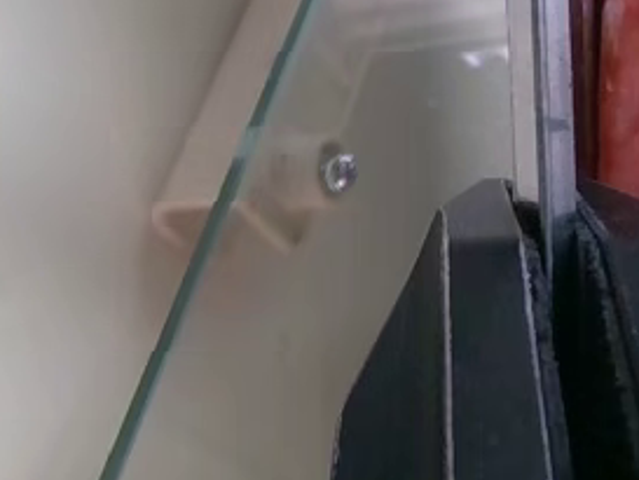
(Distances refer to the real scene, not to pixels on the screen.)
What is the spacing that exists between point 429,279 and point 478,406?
1.4cm

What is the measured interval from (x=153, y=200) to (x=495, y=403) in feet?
0.419

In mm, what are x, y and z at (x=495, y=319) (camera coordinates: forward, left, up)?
(68, -13, -6)

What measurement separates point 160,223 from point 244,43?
0.050 m

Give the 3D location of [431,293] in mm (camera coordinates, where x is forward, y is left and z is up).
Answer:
(72, -9, -4)

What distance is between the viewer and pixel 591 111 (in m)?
0.096

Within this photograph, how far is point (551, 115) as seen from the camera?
83 millimetres

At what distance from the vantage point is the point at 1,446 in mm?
151

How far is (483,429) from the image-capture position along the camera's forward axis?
0.061 m

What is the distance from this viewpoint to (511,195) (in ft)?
0.282

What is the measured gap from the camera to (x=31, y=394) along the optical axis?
156 mm

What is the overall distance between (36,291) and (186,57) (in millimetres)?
60

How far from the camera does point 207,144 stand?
19.4 cm

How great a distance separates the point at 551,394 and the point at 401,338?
12 millimetres

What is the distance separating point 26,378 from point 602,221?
10.7 cm

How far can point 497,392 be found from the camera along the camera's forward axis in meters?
0.063

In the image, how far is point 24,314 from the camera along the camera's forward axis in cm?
15.6

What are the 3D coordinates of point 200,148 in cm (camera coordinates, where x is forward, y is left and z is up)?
(19.3, 2.4, 1.9)
